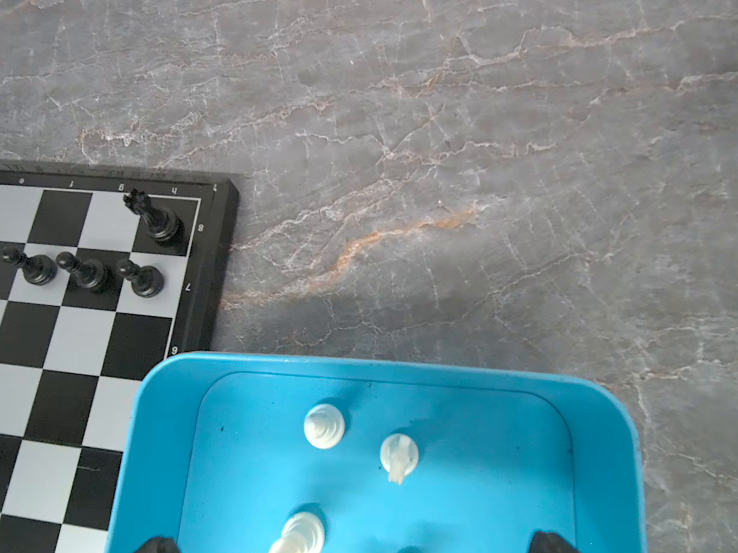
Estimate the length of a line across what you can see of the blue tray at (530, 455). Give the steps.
Actual size ≈ 18.0 cm
Edges: (112, 519), (643, 519)
Size in the image = 643 − 112 = 531 px
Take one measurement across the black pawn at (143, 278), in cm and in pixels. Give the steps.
Actual size ≈ 2.1 cm
Edges: (127, 258), (156, 293)
Size in the image = √((156 − 127)² + (293 − 258)²) = 45 px
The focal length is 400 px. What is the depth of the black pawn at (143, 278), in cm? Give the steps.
Depth = focal length × actual size / size in the image = 400 × 2.1 / 45 = 18.7 cm
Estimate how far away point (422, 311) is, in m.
0.212
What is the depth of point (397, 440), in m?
0.187
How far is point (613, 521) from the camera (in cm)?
14.5
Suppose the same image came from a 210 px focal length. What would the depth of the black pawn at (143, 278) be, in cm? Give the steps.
Depth = focal length × actual size / size in the image = 210 × 2.1 / 45 = 9.8 cm
